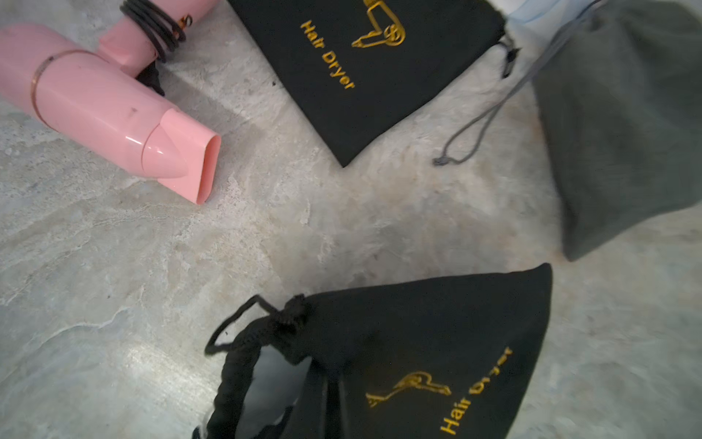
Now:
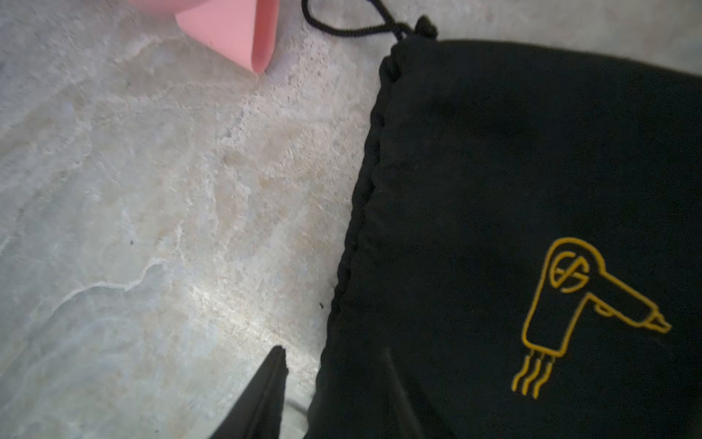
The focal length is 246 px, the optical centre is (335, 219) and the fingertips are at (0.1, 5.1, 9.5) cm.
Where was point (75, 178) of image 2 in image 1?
[75, 255]
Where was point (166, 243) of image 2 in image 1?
[132, 296]
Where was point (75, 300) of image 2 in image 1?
[61, 335]
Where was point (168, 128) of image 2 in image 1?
[143, 228]
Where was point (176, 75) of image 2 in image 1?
[152, 199]
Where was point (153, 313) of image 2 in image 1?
[117, 342]
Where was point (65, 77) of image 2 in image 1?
[79, 195]
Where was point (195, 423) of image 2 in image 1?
[136, 416]
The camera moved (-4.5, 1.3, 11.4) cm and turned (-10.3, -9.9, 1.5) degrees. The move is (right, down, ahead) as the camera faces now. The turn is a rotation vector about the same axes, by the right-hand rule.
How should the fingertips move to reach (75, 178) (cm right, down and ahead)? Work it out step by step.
In image 1: (75, 255)
Lens distortion: small
With the camera's turn undone = (75, 255) rotated by (10.3, 9.9, -1.5) degrees = (154, 214)
Disparity in x = 154 − 75 = 79 px
Pixels from centre = 154 − 335 = -181 px
Depth = (focal length × move right − pixels from centre × move ahead) / disparity = (246 × (-4.5) − (-181) × 11.4) / 79 = (-1107 − (-2063.4)) / 79 = 956.4 / 79 = 12.1 cm
Right of the camera = (x − centre x) × depth / focal length = (75 − 335) × 12.1 / 246 = -12.8 cm
Down from the camera = (y − centre y) × depth / focal length = (178 − 219) × 12.1 / 246 = -2.0 cm
From the fingertips = (right, down, depth) − fingertips = (-12.8, -2.0, 12.1) − (0.1, 5.1, 9.5) = (-12.9, -7.1, 2.6) cm
Is that point where the fingertips would close? no
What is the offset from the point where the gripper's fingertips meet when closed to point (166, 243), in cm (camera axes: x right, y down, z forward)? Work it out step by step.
In image 1: (132, 296)
Lens distortion: small
With the camera's turn undone = (132, 296) rotated by (10.3, 9.9, -1.5) degrees = (202, 248)
Disparity in x = 202 − 166 = 36 px
Pixels from centre = 202 − 335 = -133 px
Depth = (focal length × move right − pixels from centre × move ahead) / disparity = (246 × (-4.5) − (-133) × 11.4) / 36 = (-1107 − (-1516.2)) / 36 = 409.2 / 36 = 11.4 cm
Right of the camera = (x − centre x) × depth / focal length = (166 − 335) × 11.4 / 246 = -7.8 cm
Down from the camera = (y − centre y) × depth / focal length = (243 − 219) × 11.4 / 246 = 1.1 cm
From the fingertips = (right, down, depth) − fingertips = (-7.8, 1.1, 11.4) − (0.1, 5.1, 9.5) = (-7.9, -4.0, 1.9) cm
Is that point where the fingertips would close? no
